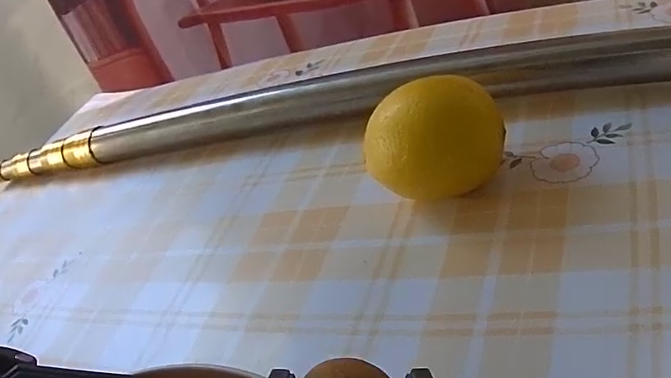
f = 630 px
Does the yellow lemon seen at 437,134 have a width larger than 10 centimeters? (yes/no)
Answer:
No.
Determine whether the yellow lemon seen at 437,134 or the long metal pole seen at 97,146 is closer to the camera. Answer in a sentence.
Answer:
Of the yellow lemon seen at 437,134 and the long metal pole seen at 97,146, the lower depth value goes to the yellow lemon.
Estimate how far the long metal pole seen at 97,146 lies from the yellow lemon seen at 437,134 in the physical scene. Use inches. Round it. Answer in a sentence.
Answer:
The 3D distance between the yellow lemon seen at 437,134 and the long metal pole seen at 97,146 comes to 12 inches.
